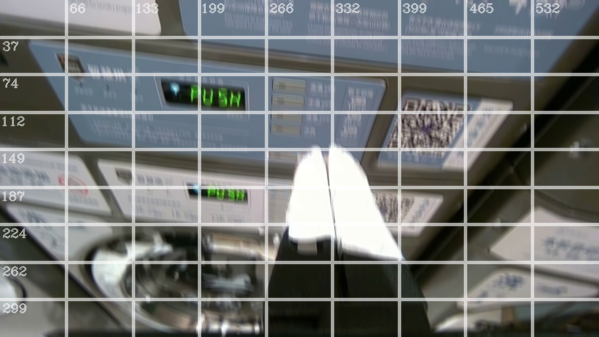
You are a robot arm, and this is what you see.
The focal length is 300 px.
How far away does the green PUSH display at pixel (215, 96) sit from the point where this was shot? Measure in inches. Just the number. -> 10.3
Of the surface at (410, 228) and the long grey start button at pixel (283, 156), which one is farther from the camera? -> surface at (410, 228)
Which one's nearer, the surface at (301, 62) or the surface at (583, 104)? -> surface at (301, 62)
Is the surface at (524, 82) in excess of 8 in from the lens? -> yes
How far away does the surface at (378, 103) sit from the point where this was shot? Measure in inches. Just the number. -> 10.2
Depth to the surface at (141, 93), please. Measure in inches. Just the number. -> 10.2
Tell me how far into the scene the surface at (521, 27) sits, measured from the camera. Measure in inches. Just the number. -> 8.5
